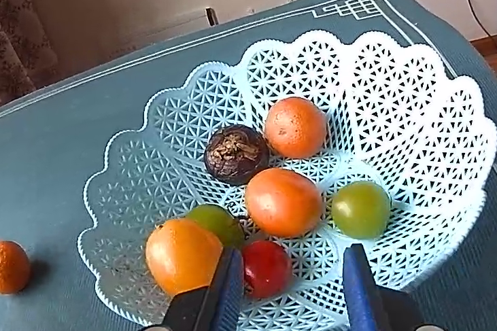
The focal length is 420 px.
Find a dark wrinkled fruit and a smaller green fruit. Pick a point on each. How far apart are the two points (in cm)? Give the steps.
Dark wrinkled fruit: at (237, 151), depth ≈ 25.5 cm
Smaller green fruit: at (234, 234), depth ≈ 20.8 cm
Difference in the image plane ≈ 4.2 cm
Depth difference = 25.5 - 20.8 = 4.7 cm
Distance = √(difference in the image plane² + depth difference²) = √(4.2² + 4.7²) = 6.3 cm
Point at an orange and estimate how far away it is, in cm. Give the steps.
Location: (283, 200)
Opposite edges: (245, 202), (321, 202)
Size in pixels = 321 - 245 = 76 px
True size ≈ 4.0 cm
Depth = focal length · true size / size in pixels = 420 · 4.0 / 76 = 22.1 cm
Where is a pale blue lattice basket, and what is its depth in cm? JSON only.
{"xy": [411, 130], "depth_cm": 24.0}
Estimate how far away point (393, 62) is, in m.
0.25
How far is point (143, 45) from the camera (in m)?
1.42
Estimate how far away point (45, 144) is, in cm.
39.0
